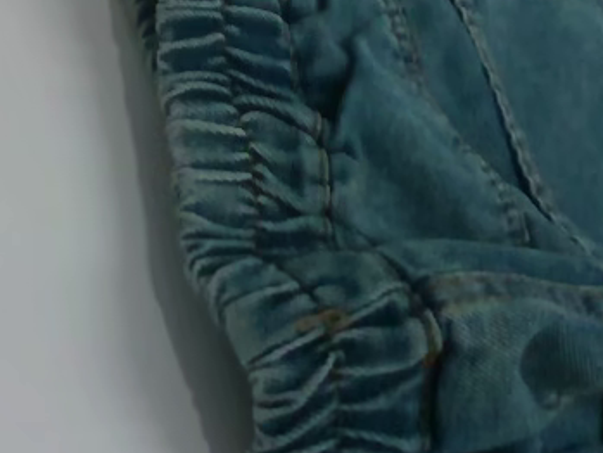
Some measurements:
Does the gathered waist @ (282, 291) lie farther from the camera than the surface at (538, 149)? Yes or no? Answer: no
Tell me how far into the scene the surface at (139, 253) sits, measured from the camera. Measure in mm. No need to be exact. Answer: 280 mm
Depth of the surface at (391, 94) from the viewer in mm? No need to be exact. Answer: 327 mm
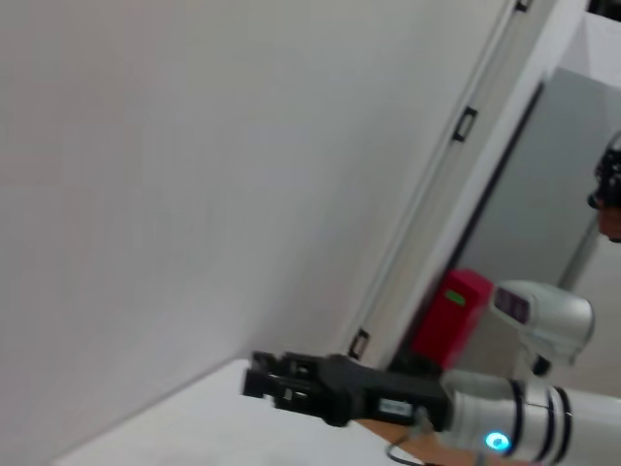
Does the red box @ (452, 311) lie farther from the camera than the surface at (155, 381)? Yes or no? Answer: yes
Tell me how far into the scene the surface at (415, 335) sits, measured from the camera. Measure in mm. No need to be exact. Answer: 2673 mm
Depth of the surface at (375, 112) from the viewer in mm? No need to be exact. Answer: 800 mm
